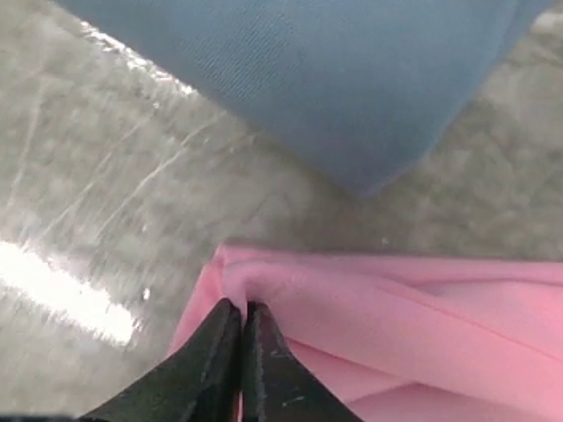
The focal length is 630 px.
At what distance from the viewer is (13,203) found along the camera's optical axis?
6.31 inches

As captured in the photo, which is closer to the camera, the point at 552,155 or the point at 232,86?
the point at 232,86

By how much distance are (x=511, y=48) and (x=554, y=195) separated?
41 mm

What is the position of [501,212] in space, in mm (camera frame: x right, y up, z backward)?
(59, -1, -169)

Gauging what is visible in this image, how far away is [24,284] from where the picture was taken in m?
0.163

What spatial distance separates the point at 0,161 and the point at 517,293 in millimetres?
140

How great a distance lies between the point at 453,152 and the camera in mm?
165

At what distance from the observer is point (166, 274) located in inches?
6.51

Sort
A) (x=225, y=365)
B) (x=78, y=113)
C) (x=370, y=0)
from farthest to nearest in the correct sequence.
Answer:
(x=78, y=113)
(x=370, y=0)
(x=225, y=365)

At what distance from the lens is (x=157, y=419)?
0.254 feet

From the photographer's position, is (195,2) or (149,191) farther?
(149,191)

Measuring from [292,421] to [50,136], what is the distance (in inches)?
4.37

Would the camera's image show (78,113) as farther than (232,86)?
Yes

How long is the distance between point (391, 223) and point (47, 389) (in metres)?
0.104

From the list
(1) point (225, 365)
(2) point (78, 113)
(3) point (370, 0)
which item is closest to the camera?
(1) point (225, 365)

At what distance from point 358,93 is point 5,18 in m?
0.090

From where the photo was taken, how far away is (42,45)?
15.5 centimetres

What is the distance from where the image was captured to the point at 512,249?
170mm

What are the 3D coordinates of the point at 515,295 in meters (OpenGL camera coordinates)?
(0.063, -0.023, -0.167)

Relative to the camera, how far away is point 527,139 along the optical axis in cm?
16.6

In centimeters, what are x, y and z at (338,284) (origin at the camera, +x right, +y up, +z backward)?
(1.5, -1.9, -16.3)

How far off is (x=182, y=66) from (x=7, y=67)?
5.2 cm

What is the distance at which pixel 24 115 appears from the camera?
157 mm
